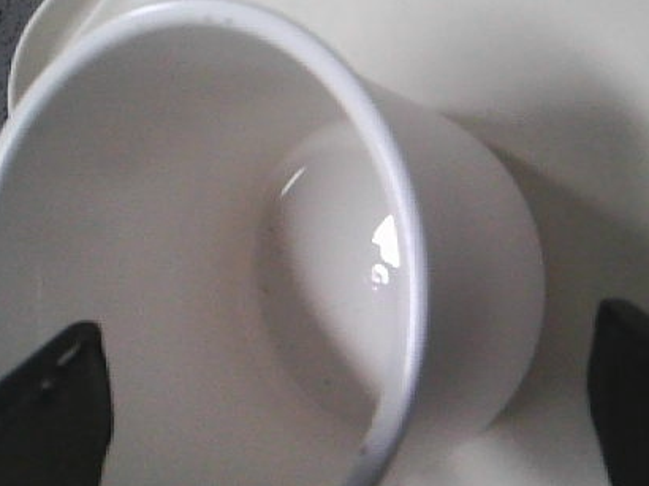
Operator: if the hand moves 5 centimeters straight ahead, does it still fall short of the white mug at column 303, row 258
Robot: Yes
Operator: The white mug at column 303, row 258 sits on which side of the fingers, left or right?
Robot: left
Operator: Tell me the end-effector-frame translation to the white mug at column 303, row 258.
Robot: Left by 1.4 centimeters, down by 2.9 centimeters and forward by 9.0 centimeters
